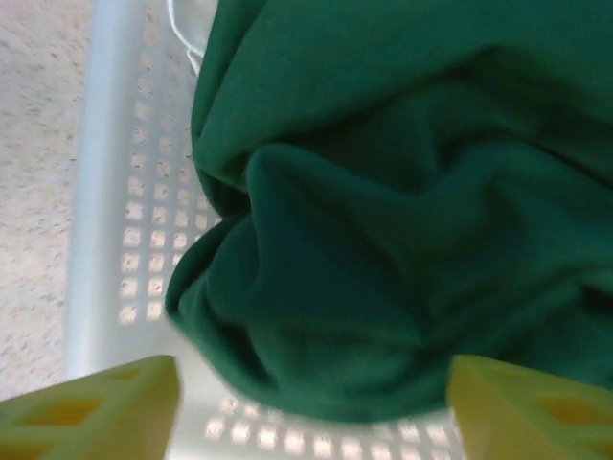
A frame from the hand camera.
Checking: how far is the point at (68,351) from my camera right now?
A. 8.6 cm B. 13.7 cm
B
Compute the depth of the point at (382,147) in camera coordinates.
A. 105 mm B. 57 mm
A
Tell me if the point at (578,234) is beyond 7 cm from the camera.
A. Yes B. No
A
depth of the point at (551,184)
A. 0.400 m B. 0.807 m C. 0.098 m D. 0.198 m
C
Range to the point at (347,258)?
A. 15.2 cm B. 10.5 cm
B
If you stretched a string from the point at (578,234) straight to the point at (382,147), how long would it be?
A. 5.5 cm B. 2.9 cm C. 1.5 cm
A
